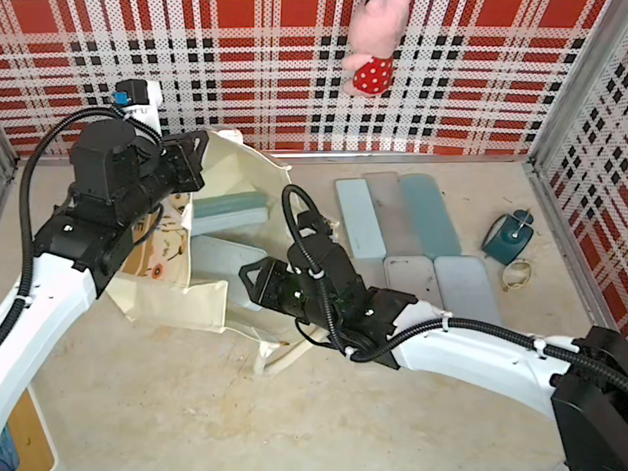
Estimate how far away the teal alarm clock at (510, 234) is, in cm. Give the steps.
Real size ≈ 10.5 cm
Edges: (489, 255), (532, 213)
Size in the image = √((532 - 489)² + (255 - 213)²) = 60 px
Focal length ≈ 560 px
Distance from the camera = focal length × real size / size in the image = 560 × 10.5 / 60 = 98.0 cm
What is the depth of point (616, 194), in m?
1.03
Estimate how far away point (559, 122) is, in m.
1.17
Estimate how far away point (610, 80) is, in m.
1.05
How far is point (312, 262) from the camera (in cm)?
62.3
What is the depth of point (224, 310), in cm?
75.2
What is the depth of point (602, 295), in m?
1.07
